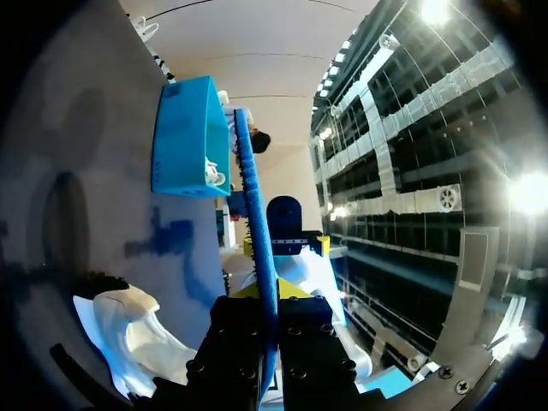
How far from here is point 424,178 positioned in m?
3.106

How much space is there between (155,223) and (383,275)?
18.709ft

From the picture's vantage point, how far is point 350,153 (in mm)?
5488

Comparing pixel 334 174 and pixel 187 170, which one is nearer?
pixel 187 170

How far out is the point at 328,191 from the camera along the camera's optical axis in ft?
23.334

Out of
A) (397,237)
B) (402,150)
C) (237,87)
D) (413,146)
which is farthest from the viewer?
(397,237)

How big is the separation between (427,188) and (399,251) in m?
1.851

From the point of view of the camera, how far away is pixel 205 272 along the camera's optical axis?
27.79 inches

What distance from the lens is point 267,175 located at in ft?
8.541

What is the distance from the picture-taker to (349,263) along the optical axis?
19.779 ft

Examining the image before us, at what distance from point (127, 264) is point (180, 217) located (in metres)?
0.288

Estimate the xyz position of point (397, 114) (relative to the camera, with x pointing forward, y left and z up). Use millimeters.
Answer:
(3275, -3156, 2402)

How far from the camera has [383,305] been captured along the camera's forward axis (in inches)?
166.53

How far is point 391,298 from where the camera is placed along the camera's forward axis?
395.2 centimetres

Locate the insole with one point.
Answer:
(254, 206)

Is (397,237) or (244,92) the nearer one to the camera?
(244,92)

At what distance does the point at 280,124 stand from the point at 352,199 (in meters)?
4.340

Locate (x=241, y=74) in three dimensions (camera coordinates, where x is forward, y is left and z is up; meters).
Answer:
(1.619, 0.356, 1.531)
